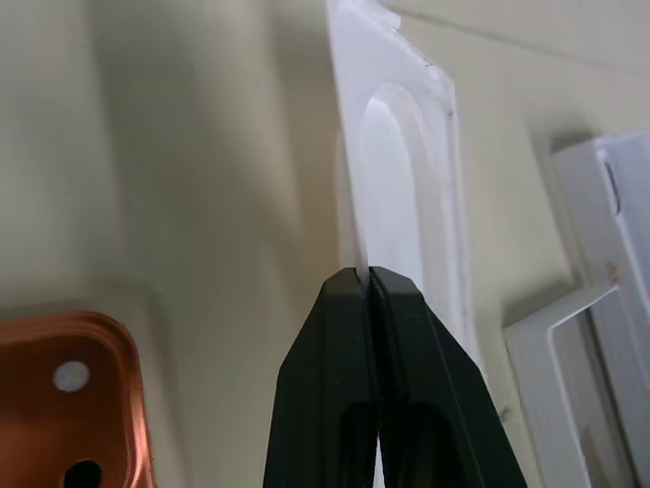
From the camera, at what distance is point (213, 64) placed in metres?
0.14

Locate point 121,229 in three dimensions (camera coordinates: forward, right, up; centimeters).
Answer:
(11.1, -5.7, 0.5)

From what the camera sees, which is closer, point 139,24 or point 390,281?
point 390,281

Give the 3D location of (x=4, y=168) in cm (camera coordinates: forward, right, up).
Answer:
(9.8, -8.0, 1.9)

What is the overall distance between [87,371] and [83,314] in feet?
0.05

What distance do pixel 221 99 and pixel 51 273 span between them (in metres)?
0.08

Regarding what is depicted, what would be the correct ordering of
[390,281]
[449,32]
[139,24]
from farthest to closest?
[449,32], [139,24], [390,281]

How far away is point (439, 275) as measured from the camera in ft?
0.54

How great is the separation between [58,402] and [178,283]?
40 mm

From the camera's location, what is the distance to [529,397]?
20.3 centimetres

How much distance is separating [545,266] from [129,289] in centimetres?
23.1

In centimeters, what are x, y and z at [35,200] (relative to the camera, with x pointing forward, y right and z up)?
(10.0, -7.4, 1.1)

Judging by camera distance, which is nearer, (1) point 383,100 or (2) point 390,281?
(2) point 390,281

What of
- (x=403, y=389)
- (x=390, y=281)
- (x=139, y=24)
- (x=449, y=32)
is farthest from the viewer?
(x=449, y=32)

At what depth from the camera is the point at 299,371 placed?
0.211ft

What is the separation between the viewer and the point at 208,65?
13.8cm

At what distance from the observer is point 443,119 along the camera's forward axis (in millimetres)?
171

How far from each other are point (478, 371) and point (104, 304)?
9.2 centimetres

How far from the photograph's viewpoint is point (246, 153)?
13.9cm

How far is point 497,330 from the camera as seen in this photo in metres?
0.20

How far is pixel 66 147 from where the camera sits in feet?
0.35

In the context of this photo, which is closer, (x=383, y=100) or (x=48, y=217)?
(x=48, y=217)
